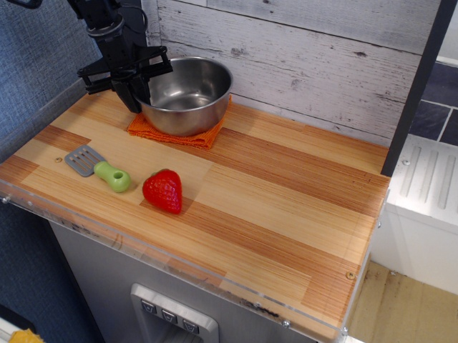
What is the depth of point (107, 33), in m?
0.437
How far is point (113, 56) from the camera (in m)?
0.465
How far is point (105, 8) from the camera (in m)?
0.428
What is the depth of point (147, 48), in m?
0.489
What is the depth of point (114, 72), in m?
0.491
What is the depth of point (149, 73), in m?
0.494
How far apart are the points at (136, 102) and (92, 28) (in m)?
0.109
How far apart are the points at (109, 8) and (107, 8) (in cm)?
0.2
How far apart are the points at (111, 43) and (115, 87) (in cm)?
5.2
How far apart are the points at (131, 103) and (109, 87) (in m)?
0.029
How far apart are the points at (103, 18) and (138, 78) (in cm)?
7.4
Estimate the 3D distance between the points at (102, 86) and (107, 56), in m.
0.043
